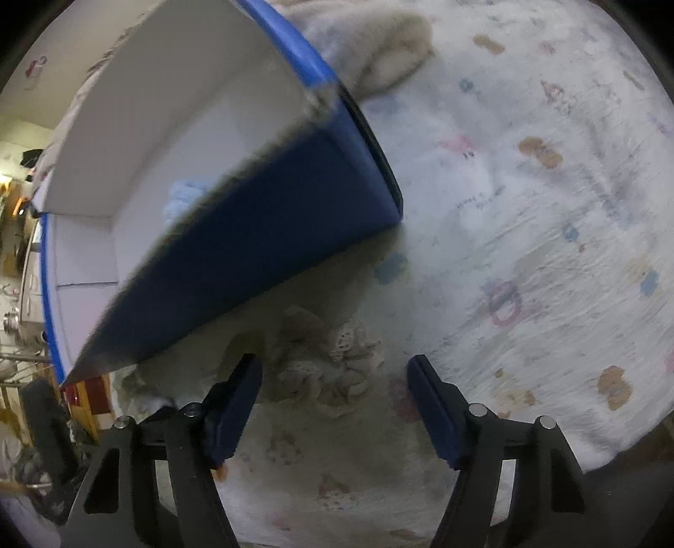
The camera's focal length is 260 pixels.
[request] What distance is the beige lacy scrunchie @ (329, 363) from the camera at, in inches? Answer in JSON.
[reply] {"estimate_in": 5.7}
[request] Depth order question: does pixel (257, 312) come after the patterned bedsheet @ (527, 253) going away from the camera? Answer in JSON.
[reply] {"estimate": true}
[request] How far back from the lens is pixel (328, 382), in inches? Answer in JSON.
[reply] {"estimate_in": 5.6}
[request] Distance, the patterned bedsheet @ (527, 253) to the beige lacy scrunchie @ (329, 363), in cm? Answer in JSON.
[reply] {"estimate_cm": 12.4}
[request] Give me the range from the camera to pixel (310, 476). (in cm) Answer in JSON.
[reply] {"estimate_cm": 13.9}
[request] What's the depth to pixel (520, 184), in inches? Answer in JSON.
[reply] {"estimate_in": 4.3}
